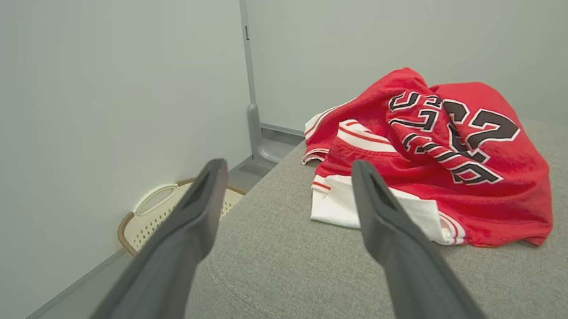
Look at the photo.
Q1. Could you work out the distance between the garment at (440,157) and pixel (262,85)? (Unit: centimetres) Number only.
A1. 85.2

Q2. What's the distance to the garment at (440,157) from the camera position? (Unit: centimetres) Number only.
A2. 29.8

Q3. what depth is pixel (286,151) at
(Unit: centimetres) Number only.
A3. 108.2

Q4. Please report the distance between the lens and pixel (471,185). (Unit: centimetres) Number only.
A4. 28.2

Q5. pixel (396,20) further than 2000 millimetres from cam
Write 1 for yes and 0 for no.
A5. 0

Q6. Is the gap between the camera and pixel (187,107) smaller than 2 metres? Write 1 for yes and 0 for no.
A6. 1

